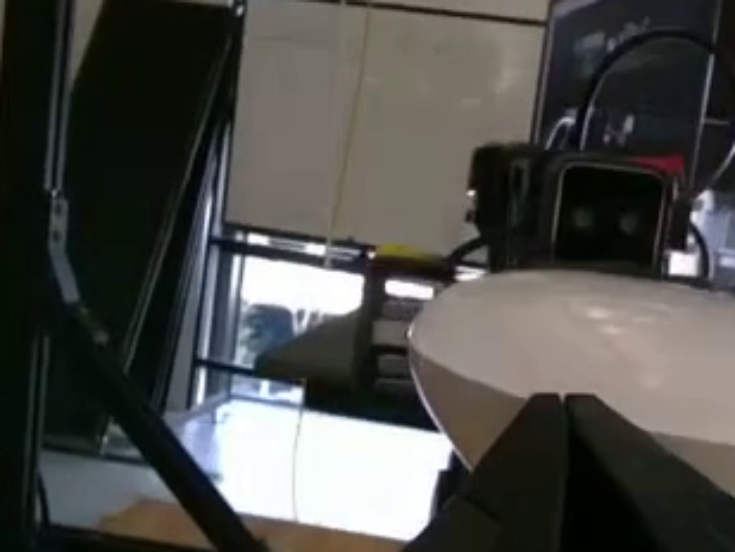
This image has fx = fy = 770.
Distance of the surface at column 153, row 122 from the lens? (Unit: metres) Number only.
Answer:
2.945
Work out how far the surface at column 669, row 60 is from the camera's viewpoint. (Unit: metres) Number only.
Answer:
0.917
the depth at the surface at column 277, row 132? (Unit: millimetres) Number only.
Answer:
2922
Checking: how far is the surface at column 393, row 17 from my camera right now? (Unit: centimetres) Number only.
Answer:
279.4
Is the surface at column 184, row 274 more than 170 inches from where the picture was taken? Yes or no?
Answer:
no
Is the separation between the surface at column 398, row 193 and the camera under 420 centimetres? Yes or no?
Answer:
yes
